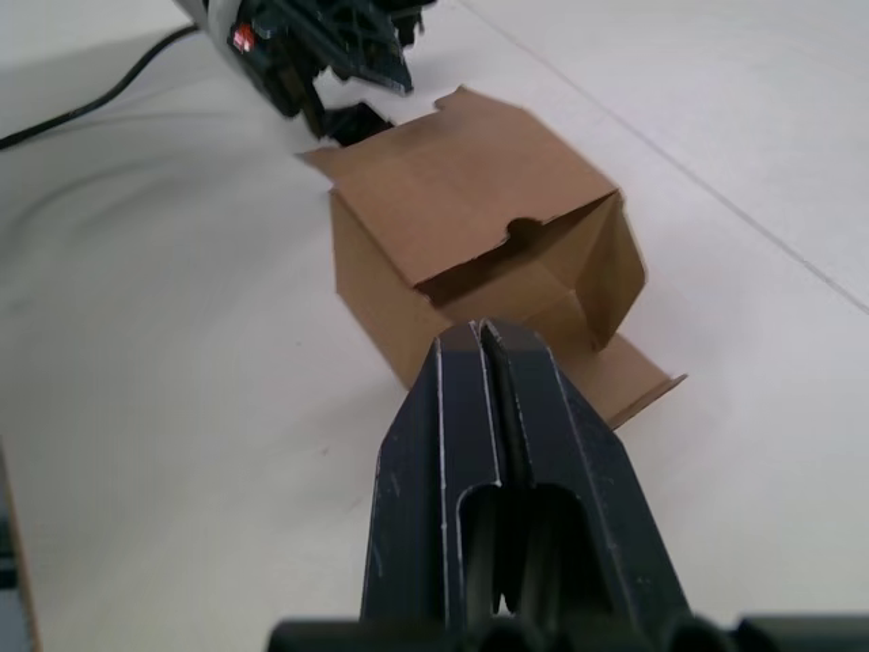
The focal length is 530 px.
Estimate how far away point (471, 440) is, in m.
0.063
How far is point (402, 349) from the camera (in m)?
0.224
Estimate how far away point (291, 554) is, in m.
0.197
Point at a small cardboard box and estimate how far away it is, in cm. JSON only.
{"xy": [469, 216], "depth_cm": 20.1}
